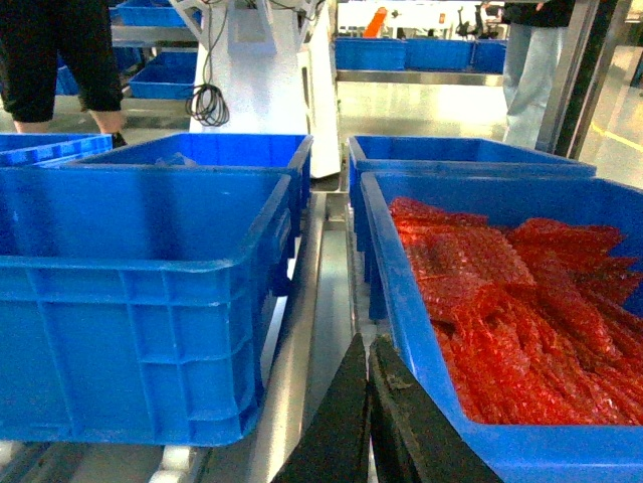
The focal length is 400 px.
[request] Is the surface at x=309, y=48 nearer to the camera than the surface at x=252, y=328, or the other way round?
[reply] The surface at x=252, y=328 is nearer the lens.
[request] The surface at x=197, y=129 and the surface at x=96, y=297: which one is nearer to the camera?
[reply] The surface at x=96, y=297 is the nearer one.
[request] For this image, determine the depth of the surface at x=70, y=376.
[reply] It's about 0.302 metres away.
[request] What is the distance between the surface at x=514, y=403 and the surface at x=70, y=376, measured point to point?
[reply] Around 0.313 metres, point to point.
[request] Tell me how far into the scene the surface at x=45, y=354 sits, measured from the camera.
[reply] Looks like 0.294 metres.
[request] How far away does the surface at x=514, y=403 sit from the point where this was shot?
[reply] Close to 0.244 metres.
